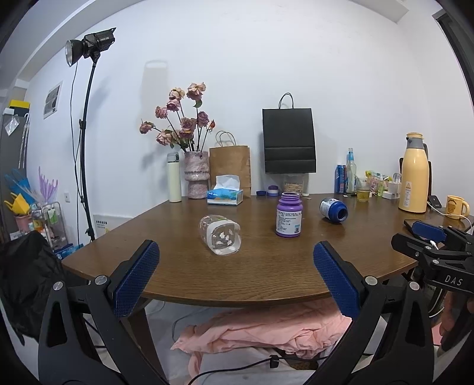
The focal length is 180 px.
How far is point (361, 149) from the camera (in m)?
0.93
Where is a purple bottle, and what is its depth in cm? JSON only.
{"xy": [288, 214], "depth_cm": 39.7}
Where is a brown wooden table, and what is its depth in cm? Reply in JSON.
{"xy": [260, 275], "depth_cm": 26.5}
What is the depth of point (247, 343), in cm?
23.9
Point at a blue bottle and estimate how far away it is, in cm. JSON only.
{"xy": [333, 208], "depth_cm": 46.6}
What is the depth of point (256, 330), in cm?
25.2
